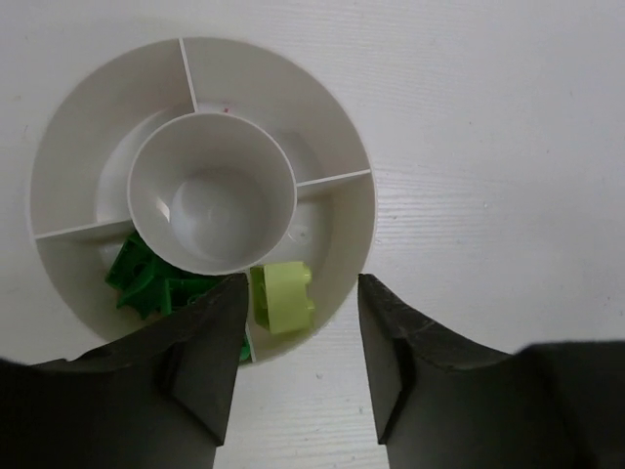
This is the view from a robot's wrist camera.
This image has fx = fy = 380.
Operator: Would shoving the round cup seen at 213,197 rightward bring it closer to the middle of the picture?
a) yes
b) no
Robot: a) yes
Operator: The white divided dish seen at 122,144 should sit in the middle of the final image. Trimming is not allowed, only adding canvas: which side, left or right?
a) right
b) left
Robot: b) left
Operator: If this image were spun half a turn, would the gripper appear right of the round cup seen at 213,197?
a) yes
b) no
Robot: b) no
